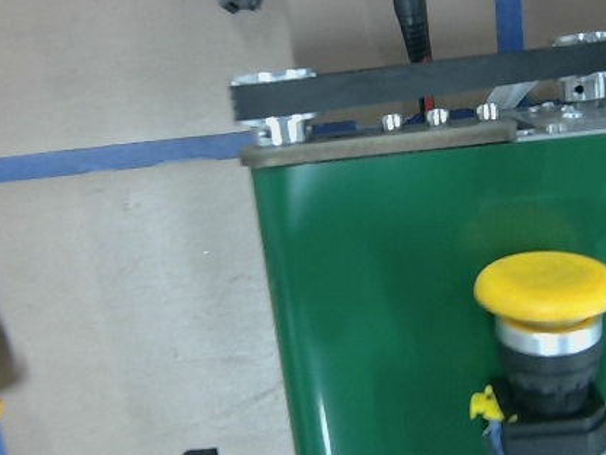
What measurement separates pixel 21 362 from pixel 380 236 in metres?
0.19

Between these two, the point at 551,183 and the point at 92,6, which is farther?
the point at 92,6

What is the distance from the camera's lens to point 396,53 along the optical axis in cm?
26.8

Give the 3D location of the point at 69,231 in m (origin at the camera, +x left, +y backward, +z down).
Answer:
(0.100, -0.302, 0.002)

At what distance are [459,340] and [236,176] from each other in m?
0.12

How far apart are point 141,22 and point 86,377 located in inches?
6.30

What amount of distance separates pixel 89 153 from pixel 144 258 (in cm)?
5.0

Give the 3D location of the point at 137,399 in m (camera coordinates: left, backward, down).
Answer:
(0.076, -0.319, 0.079)

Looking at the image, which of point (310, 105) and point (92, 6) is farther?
point (92, 6)

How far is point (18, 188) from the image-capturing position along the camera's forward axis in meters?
0.30

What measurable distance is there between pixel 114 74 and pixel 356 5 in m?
0.10

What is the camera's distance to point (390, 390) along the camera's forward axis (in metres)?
0.23

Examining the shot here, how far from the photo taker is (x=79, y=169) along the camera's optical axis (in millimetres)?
294

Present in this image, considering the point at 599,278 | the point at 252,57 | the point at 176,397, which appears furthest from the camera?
the point at 176,397

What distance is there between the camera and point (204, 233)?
0.972 ft

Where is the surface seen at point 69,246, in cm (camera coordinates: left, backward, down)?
(10.1, -30.4, 0.8)

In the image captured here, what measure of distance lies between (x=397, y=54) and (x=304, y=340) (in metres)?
0.12

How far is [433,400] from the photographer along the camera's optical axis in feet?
0.74

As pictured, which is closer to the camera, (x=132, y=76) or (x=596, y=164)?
(x=596, y=164)

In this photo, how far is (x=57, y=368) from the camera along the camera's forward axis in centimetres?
32.0

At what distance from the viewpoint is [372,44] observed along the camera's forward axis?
26.9 centimetres

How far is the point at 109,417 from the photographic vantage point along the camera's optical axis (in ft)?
1.06

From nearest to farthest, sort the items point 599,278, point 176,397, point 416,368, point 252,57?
point 599,278 < point 416,368 < point 252,57 < point 176,397
